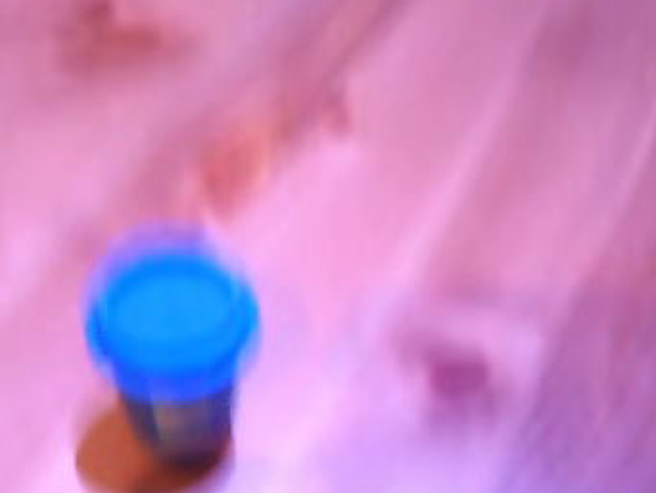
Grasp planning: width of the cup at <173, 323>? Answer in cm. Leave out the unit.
3.3
